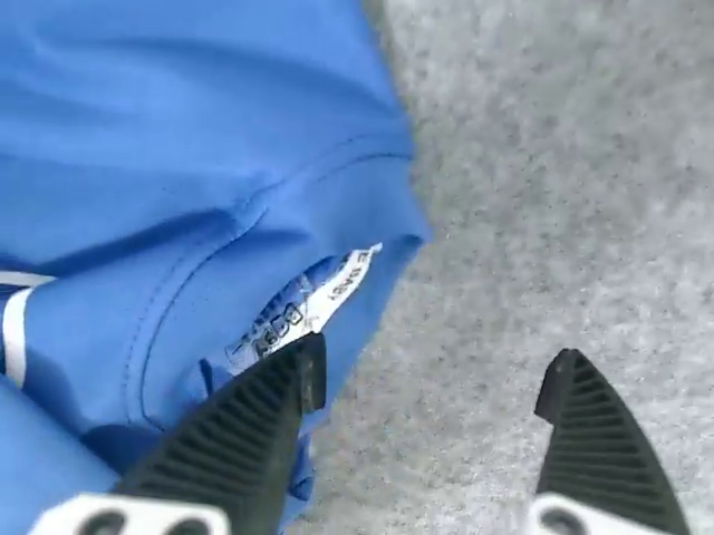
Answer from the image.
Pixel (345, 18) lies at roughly 11.4 centimeters from the camera.
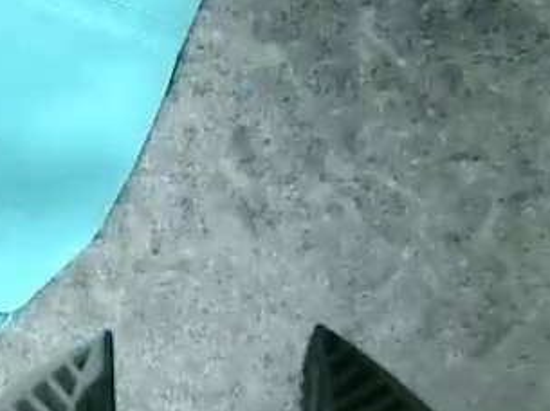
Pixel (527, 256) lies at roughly 23.3 centimeters from the camera.
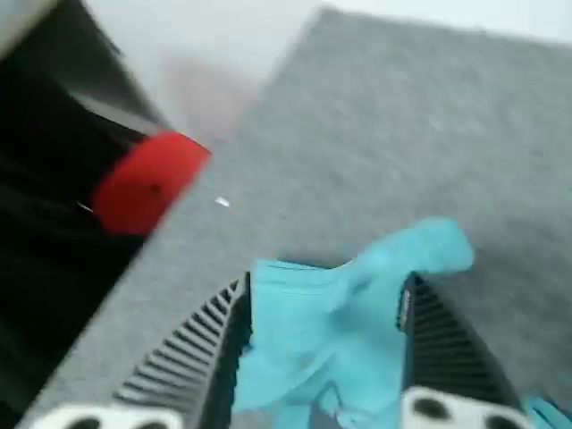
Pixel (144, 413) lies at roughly 7.4 centimeters from the camera.
